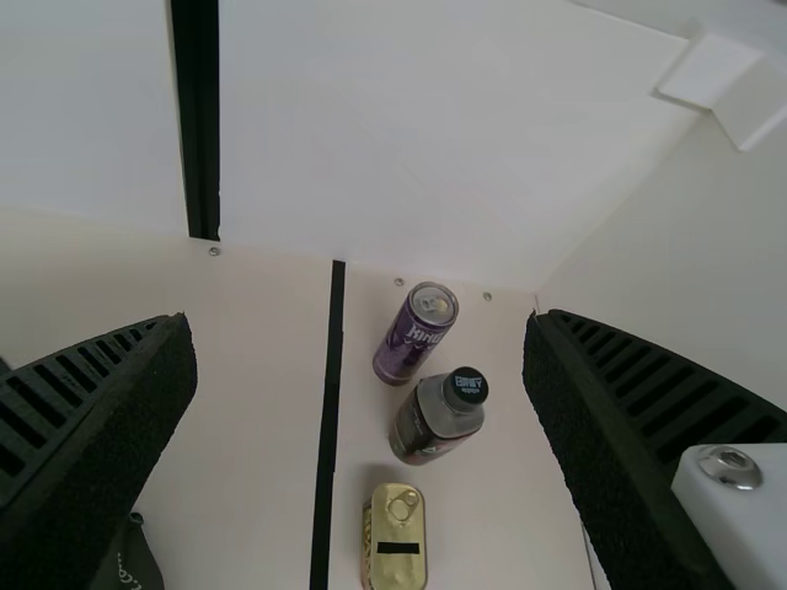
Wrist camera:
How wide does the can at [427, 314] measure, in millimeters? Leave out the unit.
52

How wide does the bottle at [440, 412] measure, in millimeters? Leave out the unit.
69

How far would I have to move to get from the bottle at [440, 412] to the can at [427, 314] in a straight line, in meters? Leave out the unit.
0.100

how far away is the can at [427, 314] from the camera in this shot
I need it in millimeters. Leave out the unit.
497

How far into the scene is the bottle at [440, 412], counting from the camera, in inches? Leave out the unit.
18.2

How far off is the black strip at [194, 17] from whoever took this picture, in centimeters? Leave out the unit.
40.7

